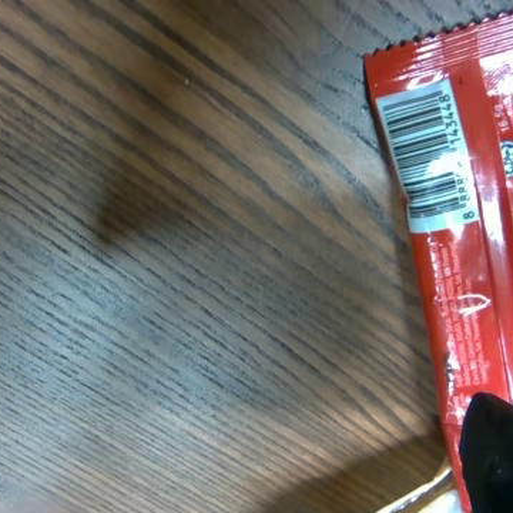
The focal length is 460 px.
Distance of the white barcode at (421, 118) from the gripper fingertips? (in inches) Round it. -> Measured at the fingertips, my distance to the white barcode is 3in.
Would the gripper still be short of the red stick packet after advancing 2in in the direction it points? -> No.
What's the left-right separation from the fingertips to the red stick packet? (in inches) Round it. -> Measured left/right from the fingertips, the red stick packet sits 2in to the right.
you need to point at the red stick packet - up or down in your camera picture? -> For the jaws to point directly at the red stick packet, the camera frame direction is up.
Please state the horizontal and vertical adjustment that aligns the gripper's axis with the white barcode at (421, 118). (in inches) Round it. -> Aligning the claw with the white barcode at (421, 118) in the gripper's frame takes 2in to the right and 2in up.
